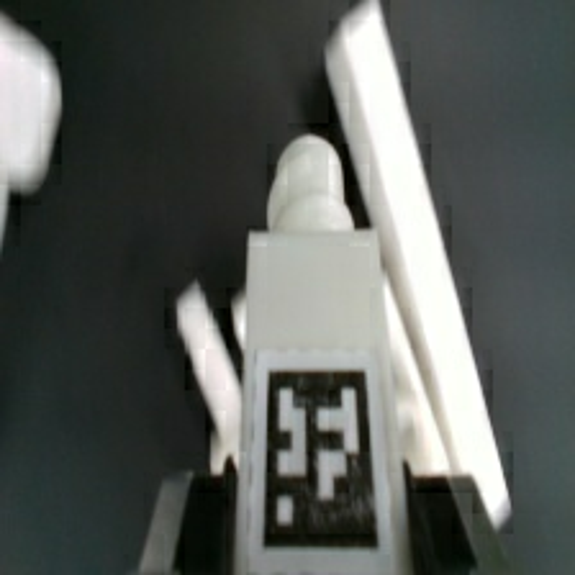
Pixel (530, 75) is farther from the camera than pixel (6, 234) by 0.047 m.
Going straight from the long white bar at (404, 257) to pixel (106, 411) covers 0.154 m.
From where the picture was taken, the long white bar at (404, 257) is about 0.197 m away.
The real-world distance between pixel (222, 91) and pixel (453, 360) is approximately 0.141 m.
